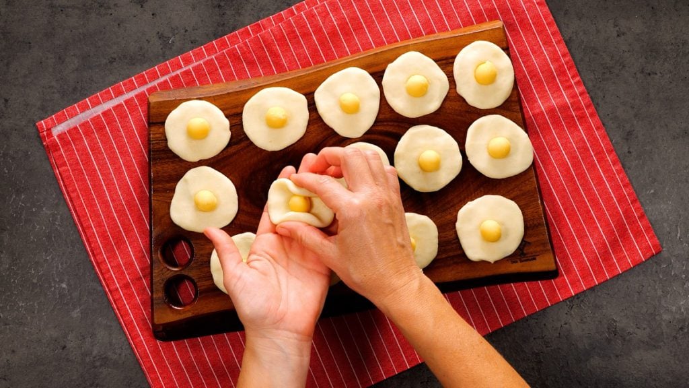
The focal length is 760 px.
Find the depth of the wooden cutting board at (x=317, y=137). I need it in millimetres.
783 millimetres
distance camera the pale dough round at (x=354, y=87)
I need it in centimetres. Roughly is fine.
78 centimetres
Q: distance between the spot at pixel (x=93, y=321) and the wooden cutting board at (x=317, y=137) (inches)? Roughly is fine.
13 inches
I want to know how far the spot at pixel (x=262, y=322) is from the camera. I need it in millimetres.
672 millimetres
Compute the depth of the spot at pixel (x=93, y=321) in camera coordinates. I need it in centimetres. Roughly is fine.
85 centimetres
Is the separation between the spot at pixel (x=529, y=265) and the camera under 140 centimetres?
Yes
